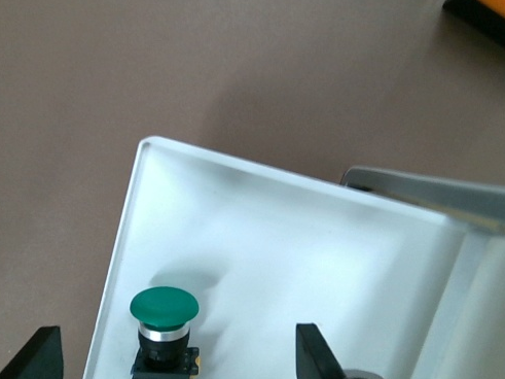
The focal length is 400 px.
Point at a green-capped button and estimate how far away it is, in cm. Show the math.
Position in the image: (163, 308)
Edges: (130, 308), (197, 308)
Apparent size = 197 - 130 = 67 px
Real size: about 3.6 cm
Distance from the camera = focal length * real size / apparent size = 400 * 3.6 / 67 = 21.5 cm
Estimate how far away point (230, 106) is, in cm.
30.7
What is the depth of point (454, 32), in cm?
29.3
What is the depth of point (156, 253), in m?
0.233
